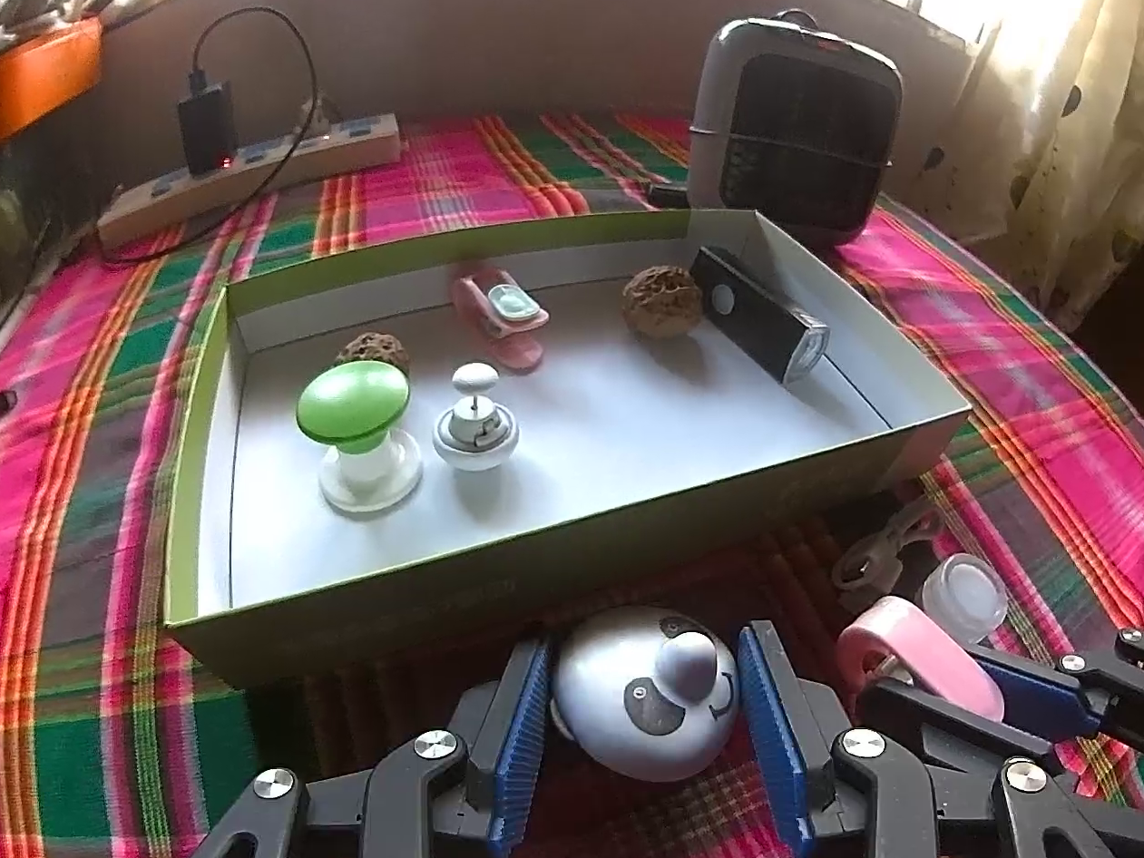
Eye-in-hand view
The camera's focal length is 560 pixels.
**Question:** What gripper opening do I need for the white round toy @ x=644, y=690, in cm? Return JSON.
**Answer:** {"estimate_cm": 3.7}

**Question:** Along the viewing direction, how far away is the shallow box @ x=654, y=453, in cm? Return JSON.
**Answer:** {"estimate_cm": 18.1}

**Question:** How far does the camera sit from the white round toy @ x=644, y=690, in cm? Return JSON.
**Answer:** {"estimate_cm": 10.3}

